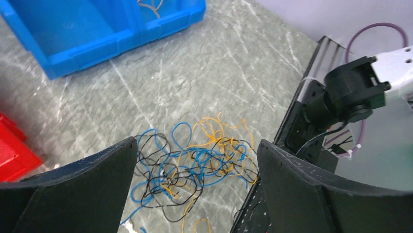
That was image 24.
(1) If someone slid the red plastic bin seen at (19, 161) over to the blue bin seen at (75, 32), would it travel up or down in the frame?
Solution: Up
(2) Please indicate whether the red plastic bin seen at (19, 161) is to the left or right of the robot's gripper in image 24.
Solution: Left
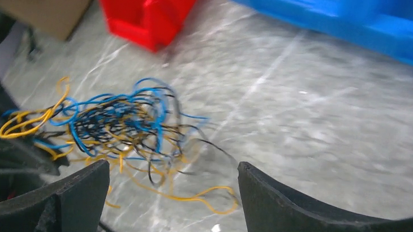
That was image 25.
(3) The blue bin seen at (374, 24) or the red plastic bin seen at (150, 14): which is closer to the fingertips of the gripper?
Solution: The blue bin
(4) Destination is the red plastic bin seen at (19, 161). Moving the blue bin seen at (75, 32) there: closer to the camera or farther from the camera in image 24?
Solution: Closer
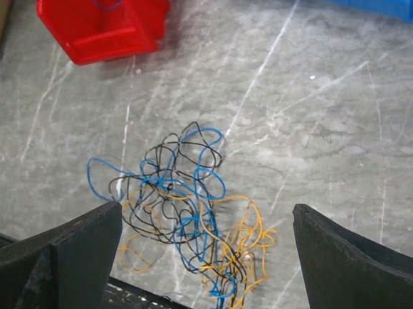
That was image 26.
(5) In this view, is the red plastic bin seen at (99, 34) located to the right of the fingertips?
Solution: No
